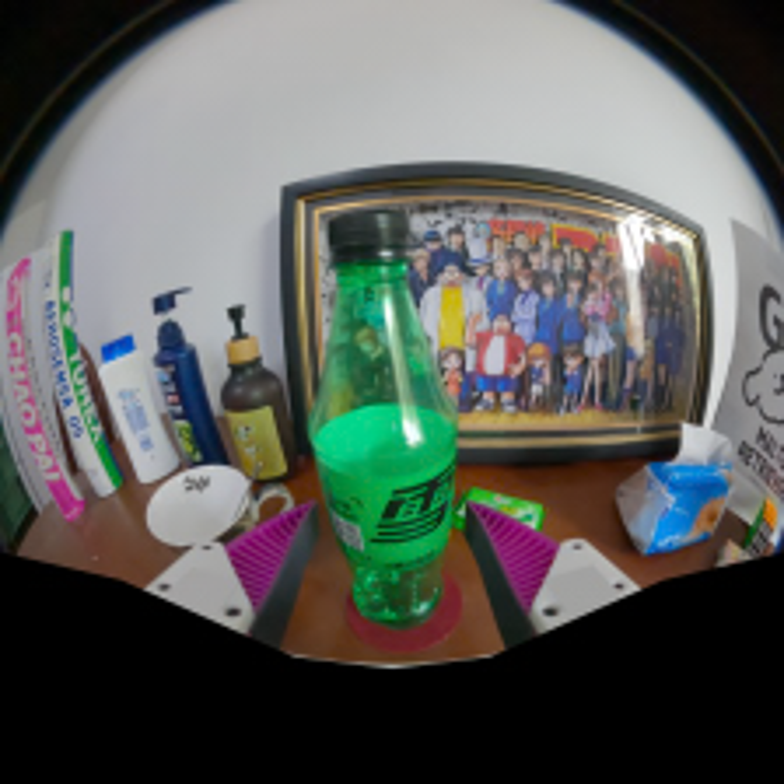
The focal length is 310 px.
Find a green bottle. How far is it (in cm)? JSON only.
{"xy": [383, 425], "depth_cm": 10.8}
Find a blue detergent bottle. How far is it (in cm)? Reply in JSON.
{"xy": [176, 369], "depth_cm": 28.4}
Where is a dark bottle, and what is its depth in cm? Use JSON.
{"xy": [250, 397], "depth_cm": 29.5}
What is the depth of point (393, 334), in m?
0.107
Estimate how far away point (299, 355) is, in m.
0.352
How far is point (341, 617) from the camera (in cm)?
18.5
